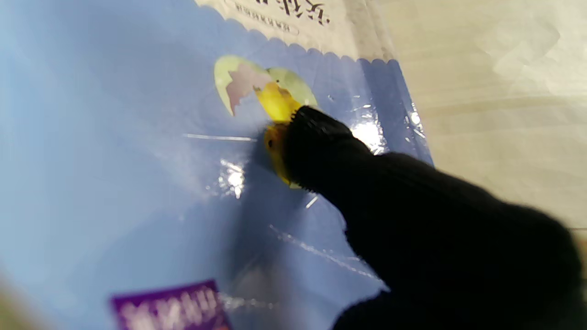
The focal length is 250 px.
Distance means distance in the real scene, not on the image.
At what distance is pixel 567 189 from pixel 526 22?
337 millimetres

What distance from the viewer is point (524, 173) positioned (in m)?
0.43

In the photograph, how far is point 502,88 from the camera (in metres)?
0.46

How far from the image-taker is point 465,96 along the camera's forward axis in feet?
1.55

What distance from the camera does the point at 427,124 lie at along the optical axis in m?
0.48

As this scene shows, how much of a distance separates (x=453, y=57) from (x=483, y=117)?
13.7cm

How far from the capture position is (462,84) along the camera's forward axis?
0.48 meters

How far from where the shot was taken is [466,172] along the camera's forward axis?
1.470 feet

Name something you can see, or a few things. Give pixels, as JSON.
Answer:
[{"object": "blue cover", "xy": [138, 161]}]

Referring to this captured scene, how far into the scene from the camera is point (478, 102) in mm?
464

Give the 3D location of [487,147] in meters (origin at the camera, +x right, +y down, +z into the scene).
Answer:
(0.369, -0.030, 0.447)

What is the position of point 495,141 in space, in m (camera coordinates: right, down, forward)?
(0.383, -0.041, 0.446)

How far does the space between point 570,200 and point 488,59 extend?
285 mm

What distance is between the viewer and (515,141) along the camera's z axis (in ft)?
1.44

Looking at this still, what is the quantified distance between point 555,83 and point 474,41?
15.9 centimetres
